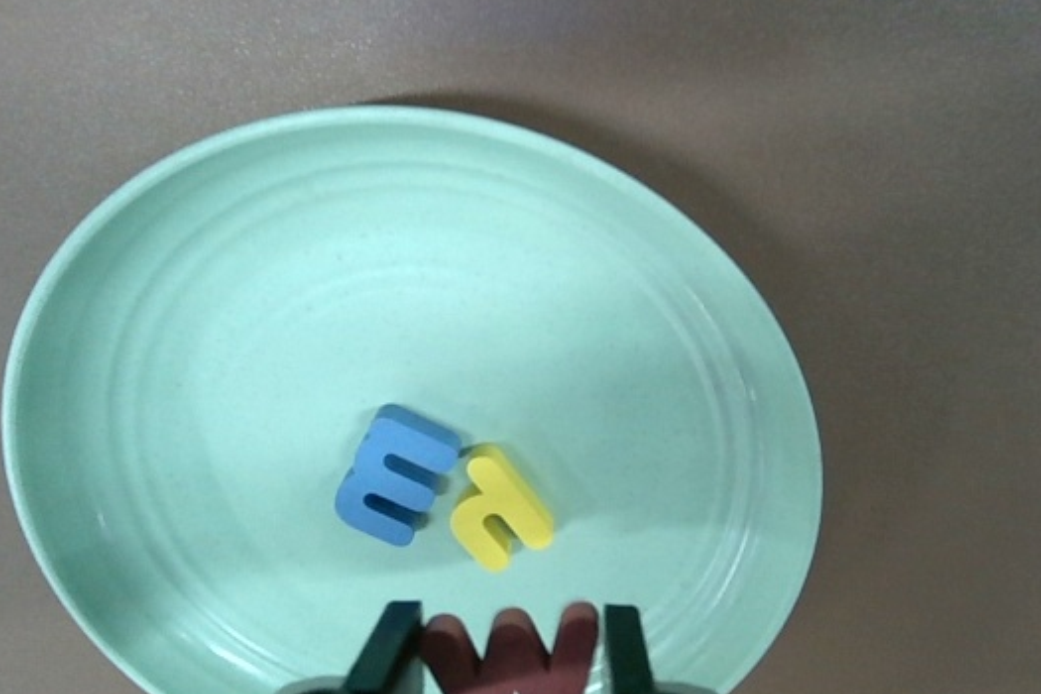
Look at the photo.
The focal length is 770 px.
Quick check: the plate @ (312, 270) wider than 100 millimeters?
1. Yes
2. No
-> 1
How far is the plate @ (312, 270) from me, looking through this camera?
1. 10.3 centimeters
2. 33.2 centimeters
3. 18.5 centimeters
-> 3
